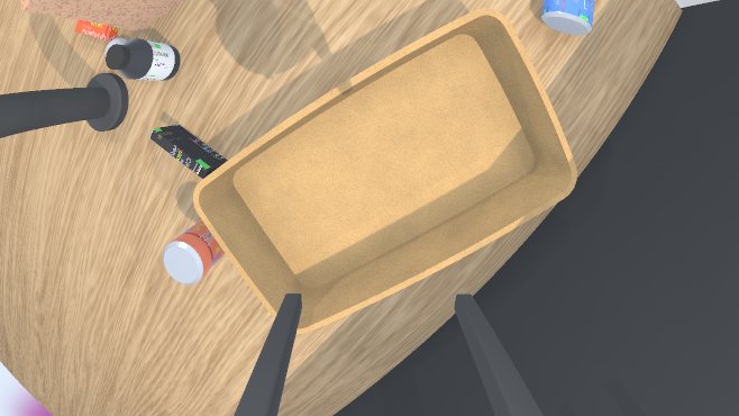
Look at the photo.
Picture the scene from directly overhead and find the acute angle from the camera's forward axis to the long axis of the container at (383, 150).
55°
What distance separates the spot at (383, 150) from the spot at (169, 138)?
26.5 cm
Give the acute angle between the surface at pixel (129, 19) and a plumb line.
0°
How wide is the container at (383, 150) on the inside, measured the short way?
19.6 cm
